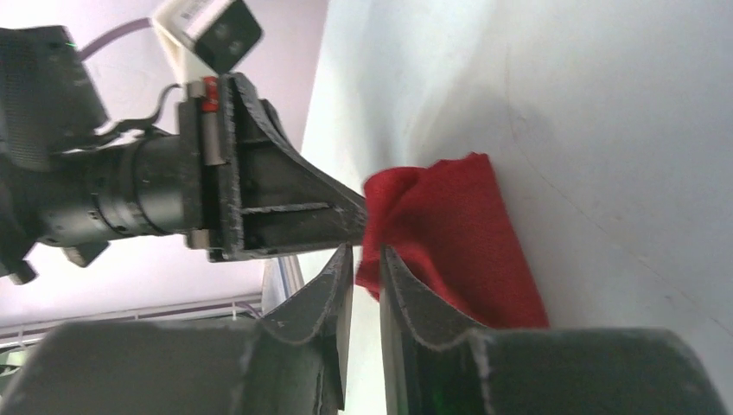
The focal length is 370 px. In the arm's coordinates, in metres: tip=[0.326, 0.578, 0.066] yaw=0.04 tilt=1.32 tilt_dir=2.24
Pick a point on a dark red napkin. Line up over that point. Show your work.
Dark red napkin: at (436, 209)
Spot straight below the gripper: (406, 248)
Gap right in the image ~ 0.012 m
Gap up in the image ~ 0.016 m
Image right, in the arm's axes = (cos(yaw), sin(yaw)) = (cos(0.04), sin(0.04)) = (0.999, 0.040)
Image up, in the arm's axes = (-sin(yaw), cos(yaw)) = (-0.040, 0.999)
Move = gap right * image right + gap up * image up = 0.012 * (0.999, 0.040) + 0.016 * (-0.040, 0.999) = (0.011, 0.016) m
Goal = tip + move = (0.326, 0.578) + (0.011, 0.016) = (0.337, 0.594) m
Length of the move = sqrt(0.011**2 + 0.016**2) = 0.019 m
Lined up to begin with (within 0.02 m)? 0.019 < 0.02, so yes
